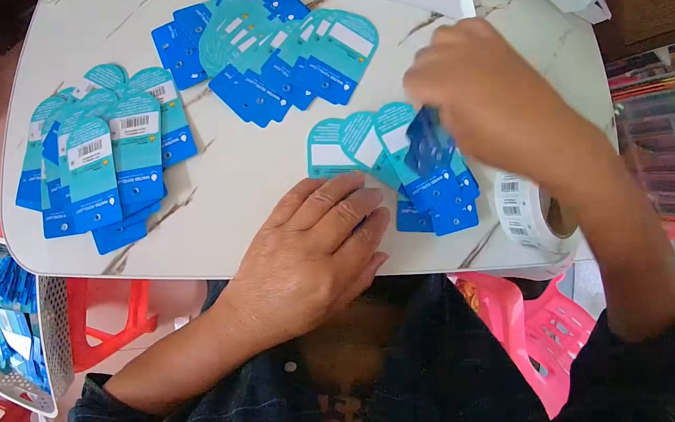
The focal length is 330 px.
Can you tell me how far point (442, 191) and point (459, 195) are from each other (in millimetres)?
18

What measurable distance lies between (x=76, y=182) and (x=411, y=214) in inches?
11.18

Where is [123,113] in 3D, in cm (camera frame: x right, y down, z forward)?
(-17.2, -8.5, 21.8)

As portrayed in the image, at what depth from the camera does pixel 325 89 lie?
0.26 meters

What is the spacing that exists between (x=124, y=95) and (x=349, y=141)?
198mm

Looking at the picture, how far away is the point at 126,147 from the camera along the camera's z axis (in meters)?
0.22

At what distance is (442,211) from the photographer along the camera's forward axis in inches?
10.95

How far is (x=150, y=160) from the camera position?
0.22 m

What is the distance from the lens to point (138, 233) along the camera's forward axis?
0.22 m

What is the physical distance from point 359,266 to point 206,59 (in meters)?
0.20

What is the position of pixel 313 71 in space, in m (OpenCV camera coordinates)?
(-0.018, -0.119, 0.258)

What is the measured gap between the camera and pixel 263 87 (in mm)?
248

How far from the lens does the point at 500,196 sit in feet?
0.98

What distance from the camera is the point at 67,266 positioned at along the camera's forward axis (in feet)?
0.70

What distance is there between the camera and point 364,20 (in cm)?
27.2

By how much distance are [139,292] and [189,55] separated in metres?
0.69

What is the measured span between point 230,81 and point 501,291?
57.8 centimetres

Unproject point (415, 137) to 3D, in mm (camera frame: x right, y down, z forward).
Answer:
(52, -49, 210)
